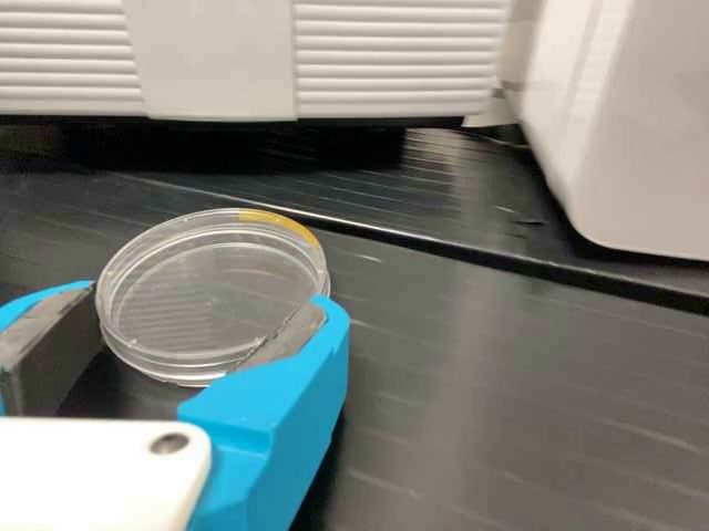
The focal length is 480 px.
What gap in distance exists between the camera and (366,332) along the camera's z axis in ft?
0.597

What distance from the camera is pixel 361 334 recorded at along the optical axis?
181mm

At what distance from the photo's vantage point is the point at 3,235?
0.696 ft
